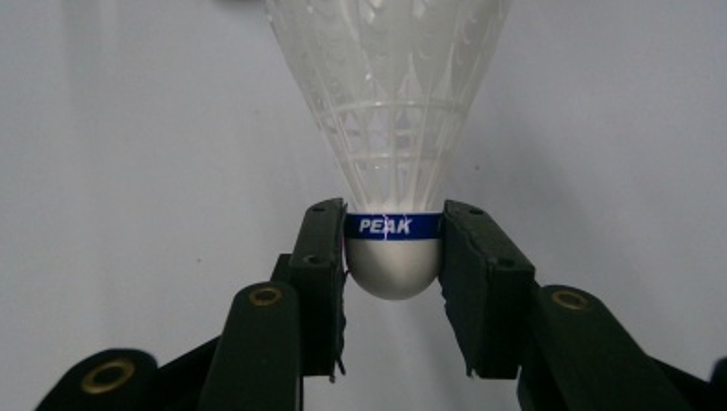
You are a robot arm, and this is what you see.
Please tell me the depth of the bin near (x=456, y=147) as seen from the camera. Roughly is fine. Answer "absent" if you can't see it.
absent

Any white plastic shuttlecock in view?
Yes.

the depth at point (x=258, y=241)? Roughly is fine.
170mm.

